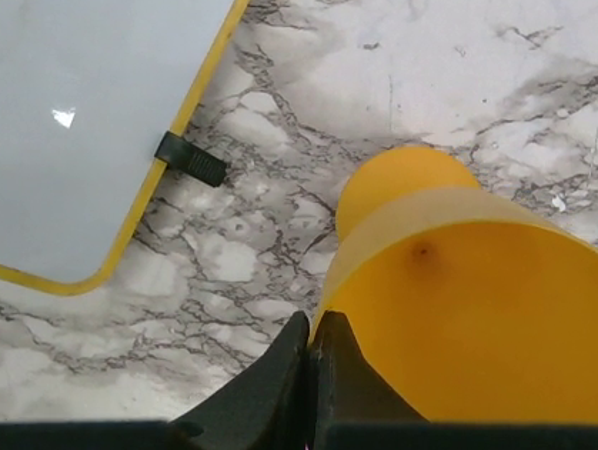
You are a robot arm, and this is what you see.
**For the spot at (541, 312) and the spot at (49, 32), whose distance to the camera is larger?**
My answer is the spot at (49, 32).

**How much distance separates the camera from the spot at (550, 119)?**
About 28.3 centimetres from the camera.

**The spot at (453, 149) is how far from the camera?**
28.4 centimetres.

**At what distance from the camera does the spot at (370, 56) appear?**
That's 28.4 centimetres.

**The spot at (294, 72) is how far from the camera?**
I'd estimate 28.5 centimetres.

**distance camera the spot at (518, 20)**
About 28.2 centimetres from the camera.

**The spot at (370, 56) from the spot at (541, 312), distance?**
They're about 16.7 centimetres apart.

